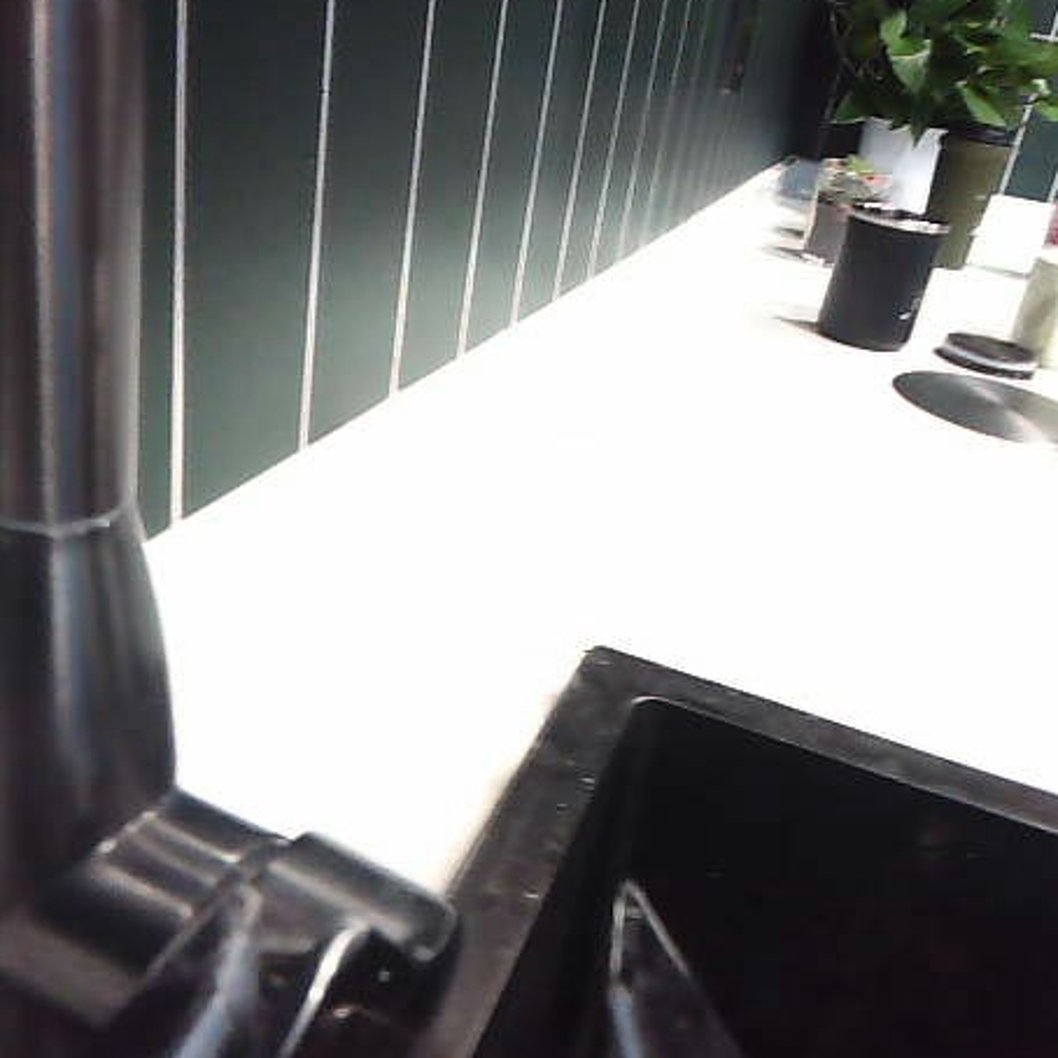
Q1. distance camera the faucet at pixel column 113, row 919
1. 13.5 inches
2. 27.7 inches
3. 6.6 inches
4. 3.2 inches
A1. 3

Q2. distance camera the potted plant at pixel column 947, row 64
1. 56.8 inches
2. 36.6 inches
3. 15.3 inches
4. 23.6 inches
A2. 1

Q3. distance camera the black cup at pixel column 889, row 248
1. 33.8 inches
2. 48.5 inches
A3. 1

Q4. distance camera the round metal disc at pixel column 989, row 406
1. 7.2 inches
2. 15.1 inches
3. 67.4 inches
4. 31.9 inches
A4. 4

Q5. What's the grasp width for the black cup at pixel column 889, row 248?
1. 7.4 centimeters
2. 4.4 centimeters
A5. 1

